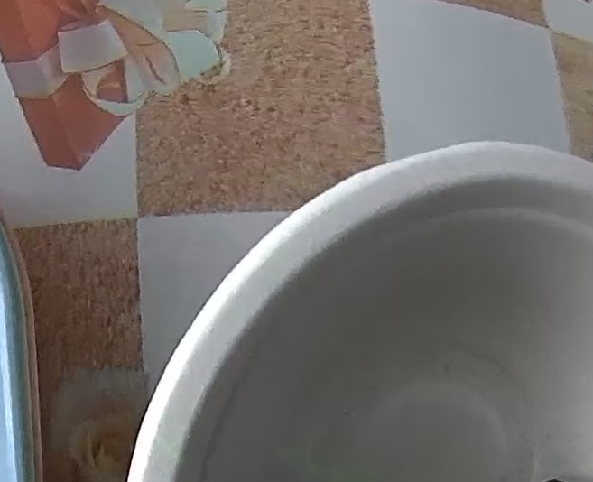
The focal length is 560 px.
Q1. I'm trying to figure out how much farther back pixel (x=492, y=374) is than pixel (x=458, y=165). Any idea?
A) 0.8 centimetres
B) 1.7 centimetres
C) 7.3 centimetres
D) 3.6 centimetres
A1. D

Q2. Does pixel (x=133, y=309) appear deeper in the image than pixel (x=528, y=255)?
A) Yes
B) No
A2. A

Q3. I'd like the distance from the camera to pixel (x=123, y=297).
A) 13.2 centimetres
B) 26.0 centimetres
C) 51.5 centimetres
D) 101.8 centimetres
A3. A

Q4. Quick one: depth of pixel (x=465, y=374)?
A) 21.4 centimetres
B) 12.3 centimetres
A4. B

